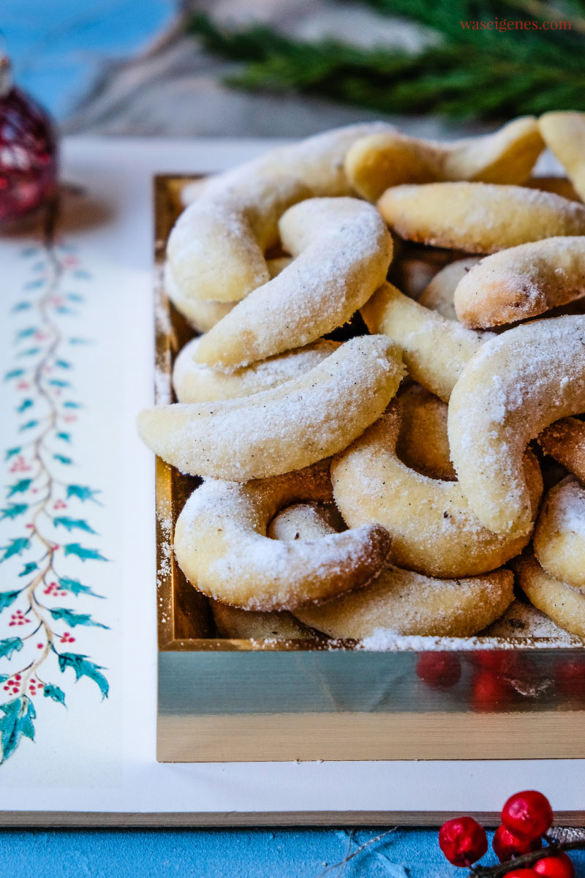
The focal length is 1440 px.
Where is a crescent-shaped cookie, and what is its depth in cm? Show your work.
Pixel: (280, 417)
Opposite edges: (161, 456), (404, 372)
Span in pixels = √((404 - 161)² + (456 - 372)²) = 257 px
Real span ≈ 6.0 cm
Distance = focal length × real span / span in pixels = 1440 × 6.0 / 257 = 33.6 cm
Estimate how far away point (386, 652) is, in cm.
31.5
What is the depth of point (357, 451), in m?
0.340
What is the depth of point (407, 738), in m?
0.333
